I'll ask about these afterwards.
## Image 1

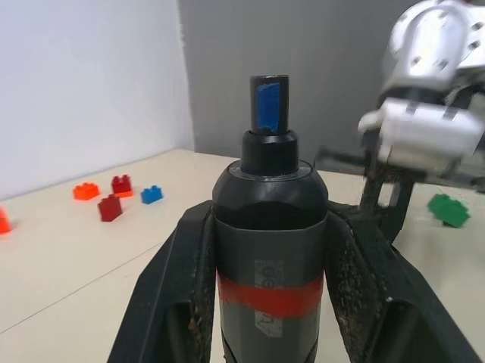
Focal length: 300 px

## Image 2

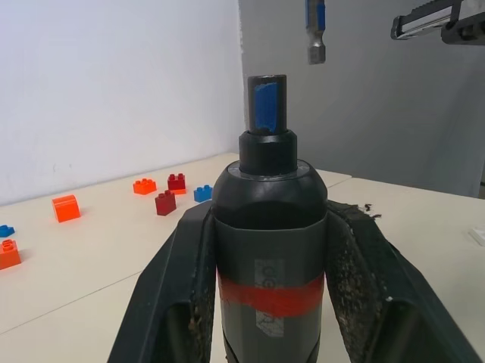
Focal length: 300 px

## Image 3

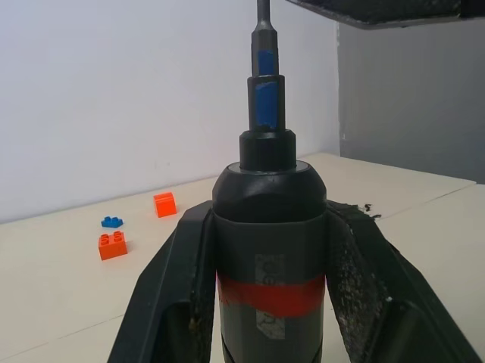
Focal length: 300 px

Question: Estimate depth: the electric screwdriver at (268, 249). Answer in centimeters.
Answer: 7.7

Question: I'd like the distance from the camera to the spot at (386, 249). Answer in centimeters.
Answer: 6.6

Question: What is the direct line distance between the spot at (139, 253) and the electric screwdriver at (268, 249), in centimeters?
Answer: 34.2

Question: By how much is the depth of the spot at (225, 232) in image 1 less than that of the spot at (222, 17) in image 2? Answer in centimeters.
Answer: 69.3

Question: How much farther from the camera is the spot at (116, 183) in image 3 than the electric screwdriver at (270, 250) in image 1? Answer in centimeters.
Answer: 53.7

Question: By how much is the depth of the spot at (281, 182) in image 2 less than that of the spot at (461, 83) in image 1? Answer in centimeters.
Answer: 13.1

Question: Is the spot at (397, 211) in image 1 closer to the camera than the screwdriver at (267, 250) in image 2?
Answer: Nope.

